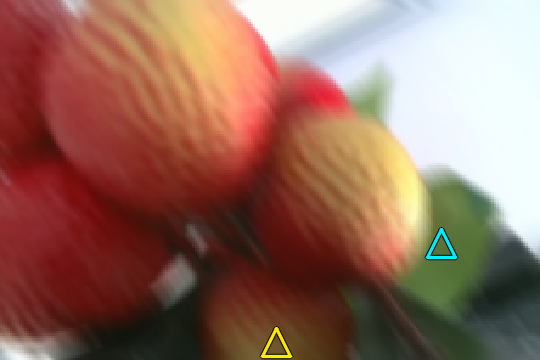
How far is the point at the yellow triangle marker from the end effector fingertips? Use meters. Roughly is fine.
0.06
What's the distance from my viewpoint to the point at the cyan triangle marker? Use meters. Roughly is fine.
0.14
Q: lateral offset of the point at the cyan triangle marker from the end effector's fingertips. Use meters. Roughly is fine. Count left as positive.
-0.05
